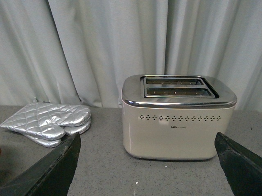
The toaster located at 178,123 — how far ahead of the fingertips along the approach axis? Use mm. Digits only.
196

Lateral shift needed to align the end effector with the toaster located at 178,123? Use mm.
90 right

